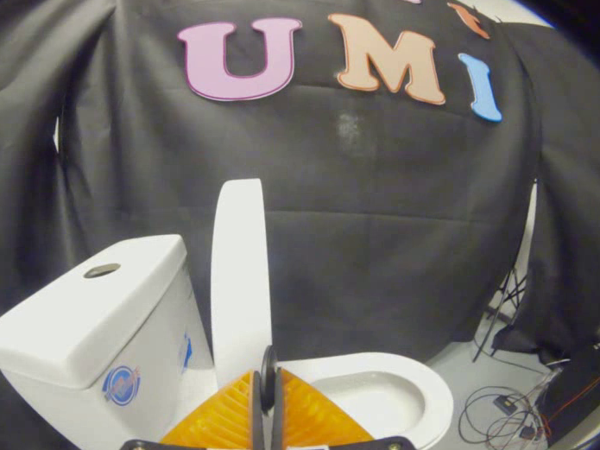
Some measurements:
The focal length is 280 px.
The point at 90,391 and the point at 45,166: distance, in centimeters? 60.3cm.
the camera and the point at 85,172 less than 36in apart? Yes.
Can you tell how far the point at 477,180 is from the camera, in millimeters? 758mm.
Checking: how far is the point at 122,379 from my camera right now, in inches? 6.1in.
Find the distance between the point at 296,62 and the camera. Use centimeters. 62.0cm.
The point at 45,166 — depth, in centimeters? 42.9cm.
